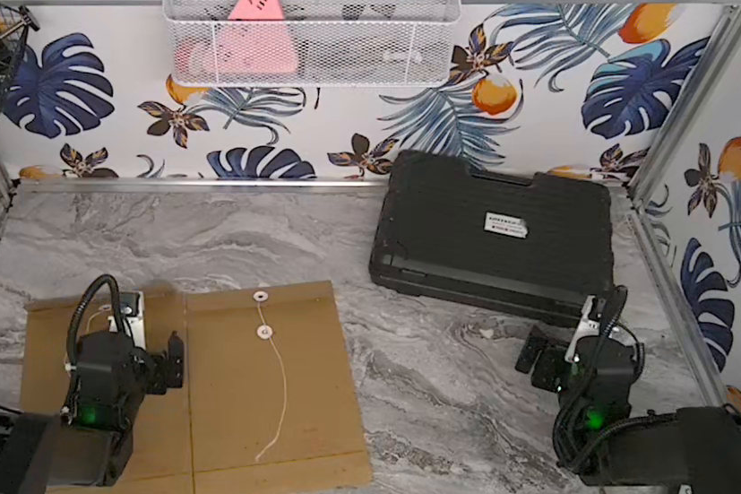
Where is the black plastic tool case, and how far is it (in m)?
(544, 244), 1.072 m
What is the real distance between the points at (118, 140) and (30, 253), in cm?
25.6
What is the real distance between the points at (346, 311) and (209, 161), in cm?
40.9
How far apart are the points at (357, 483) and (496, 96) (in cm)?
67.3
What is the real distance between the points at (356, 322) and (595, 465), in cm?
42.8
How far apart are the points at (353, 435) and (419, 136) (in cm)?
55.6
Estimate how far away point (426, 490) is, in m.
0.890
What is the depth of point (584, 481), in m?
0.731
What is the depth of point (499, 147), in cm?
122.2
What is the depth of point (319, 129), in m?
1.191
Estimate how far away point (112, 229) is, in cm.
117.9
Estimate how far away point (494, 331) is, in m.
1.047
